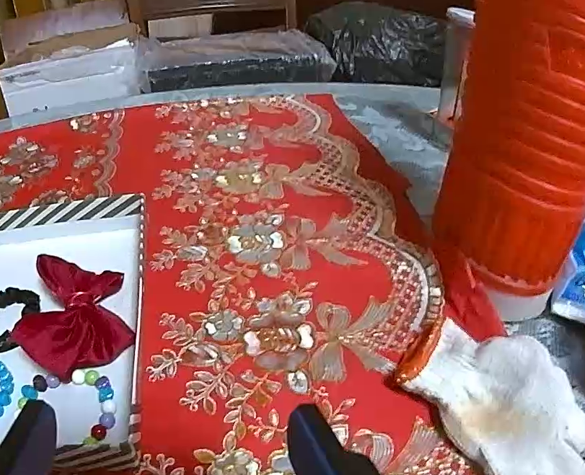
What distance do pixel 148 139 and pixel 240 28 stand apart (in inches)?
28.68

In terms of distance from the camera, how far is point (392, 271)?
355 millimetres

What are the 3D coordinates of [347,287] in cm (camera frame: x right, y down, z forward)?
(4.3, 3.7, 33.8)

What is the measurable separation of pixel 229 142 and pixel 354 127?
16.3 cm

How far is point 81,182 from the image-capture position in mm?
440

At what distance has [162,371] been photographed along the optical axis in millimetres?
265

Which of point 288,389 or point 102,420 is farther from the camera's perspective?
point 288,389

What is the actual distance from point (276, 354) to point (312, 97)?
0.451 m

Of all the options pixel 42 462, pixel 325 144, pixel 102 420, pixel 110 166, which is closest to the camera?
pixel 42 462

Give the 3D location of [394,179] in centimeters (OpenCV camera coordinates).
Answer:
(10.9, -6.2, 45.5)

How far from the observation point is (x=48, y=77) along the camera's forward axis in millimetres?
652

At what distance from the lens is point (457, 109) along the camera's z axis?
1.698 feet

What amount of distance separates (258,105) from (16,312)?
43.5 centimetres

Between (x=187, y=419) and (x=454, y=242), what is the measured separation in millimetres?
236

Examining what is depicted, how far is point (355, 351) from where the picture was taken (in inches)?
11.45

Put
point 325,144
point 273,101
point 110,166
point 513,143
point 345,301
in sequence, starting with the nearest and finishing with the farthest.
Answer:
point 513,143, point 345,301, point 110,166, point 325,144, point 273,101

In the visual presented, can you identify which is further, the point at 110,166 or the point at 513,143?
the point at 110,166

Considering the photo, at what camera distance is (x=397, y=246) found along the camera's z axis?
38.0 cm

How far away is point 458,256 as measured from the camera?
0.326m

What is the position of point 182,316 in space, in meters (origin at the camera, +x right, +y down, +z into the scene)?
(-0.077, 0.056, 0.303)

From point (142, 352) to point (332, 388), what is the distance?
12.8 cm

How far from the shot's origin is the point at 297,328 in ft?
0.993

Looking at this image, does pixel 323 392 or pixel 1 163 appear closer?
pixel 323 392
